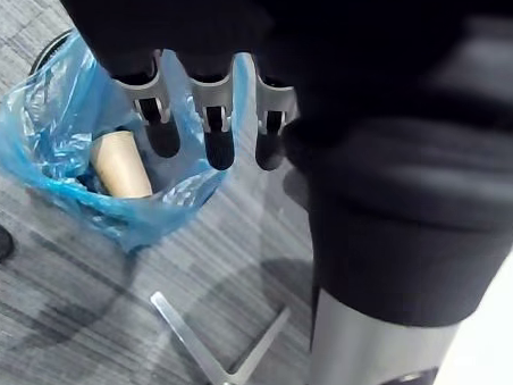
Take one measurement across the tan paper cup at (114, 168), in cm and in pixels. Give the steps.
Physical size ≈ 6.4 cm
Edge pixels: (98, 175), (140, 160)
Size in the image = sqrt((140 - 98)^2 + (175 - 160)^2) = 45 px
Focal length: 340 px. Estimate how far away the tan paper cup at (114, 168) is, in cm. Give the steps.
Depth = focal length * physical size / size in the image = 340 * 6.4 / 45 = 48.4 cm
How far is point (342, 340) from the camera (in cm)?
7.9
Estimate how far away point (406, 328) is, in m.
0.07
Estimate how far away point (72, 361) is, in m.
0.55
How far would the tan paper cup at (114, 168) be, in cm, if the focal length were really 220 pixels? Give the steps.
Depth = focal length * physical size / size in the image = 220 * 6.4 / 45 = 31.3 cm
